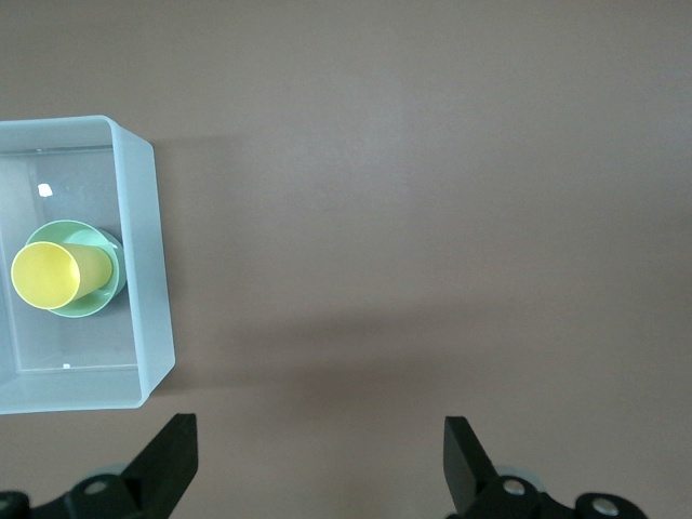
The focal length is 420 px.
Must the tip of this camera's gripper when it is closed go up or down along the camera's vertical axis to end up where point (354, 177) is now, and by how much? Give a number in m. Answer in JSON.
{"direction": "up", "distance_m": 0.174}

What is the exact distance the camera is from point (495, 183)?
1.772ft

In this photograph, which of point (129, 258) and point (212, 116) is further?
point (212, 116)

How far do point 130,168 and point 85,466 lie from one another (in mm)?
437

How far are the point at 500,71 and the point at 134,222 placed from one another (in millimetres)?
479

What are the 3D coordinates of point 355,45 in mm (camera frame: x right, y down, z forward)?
(7, -274, 523)

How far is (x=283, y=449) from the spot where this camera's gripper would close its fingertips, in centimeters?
47.4

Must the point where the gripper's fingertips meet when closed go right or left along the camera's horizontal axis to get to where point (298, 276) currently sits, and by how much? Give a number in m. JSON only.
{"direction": "left", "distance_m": 0.057}

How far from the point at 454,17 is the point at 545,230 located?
0.961ft

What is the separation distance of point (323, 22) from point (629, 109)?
402 millimetres

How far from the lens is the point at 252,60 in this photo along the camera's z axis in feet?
1.73

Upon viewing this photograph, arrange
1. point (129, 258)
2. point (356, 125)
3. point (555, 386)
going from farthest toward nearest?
1. point (555, 386)
2. point (356, 125)
3. point (129, 258)

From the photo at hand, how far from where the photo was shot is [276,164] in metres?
0.54

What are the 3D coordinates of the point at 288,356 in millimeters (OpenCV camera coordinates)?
(-83, 125, 571)

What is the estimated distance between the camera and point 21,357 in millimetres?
575

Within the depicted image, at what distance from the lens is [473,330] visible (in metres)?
0.56

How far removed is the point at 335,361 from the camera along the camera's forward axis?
0.57 metres

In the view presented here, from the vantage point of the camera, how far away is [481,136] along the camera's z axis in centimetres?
53.4

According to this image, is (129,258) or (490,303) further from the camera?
(490,303)

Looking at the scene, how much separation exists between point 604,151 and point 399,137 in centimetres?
26.5

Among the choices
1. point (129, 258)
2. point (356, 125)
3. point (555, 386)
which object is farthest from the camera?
point (555, 386)

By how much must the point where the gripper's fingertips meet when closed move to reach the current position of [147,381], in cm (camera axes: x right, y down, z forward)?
(-22.3, 7.3, 31.7)

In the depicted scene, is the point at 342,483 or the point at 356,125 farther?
the point at 342,483

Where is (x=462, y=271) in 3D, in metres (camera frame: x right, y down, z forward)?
(0.149, 0.010, 0.554)

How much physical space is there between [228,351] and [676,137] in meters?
0.65

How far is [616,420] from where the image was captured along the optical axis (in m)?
0.58

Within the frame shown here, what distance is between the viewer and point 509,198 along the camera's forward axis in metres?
0.54
